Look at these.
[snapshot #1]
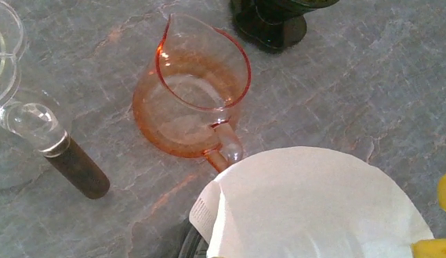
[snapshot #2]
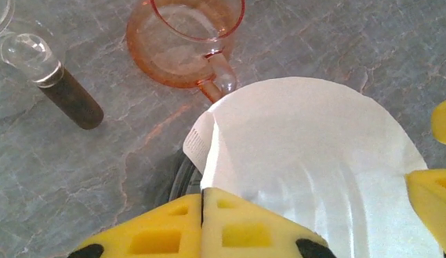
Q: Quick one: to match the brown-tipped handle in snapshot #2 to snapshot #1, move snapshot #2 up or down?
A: Down
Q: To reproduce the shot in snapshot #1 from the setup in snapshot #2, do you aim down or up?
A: Up
